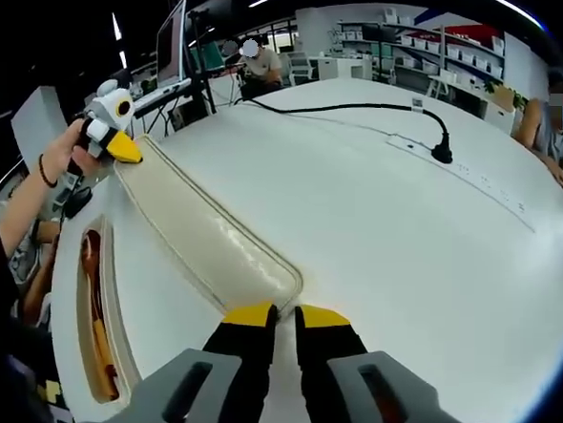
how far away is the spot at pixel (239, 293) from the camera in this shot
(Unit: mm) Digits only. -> 129
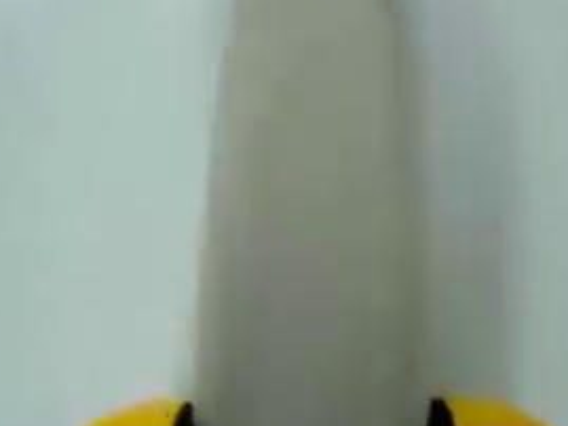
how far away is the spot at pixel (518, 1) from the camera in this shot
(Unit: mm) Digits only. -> 160
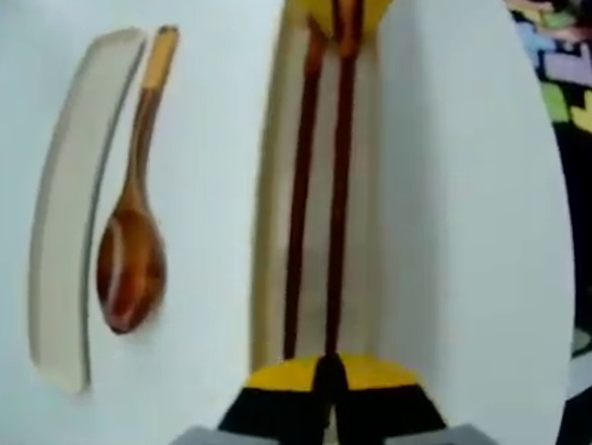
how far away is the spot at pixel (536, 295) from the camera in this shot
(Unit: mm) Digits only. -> 128
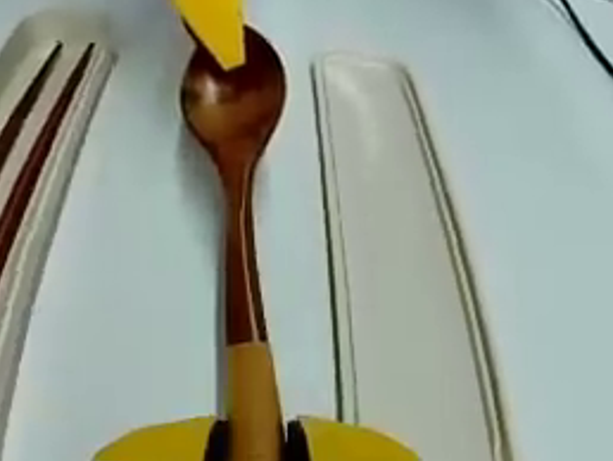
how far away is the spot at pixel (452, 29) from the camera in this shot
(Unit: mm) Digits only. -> 332
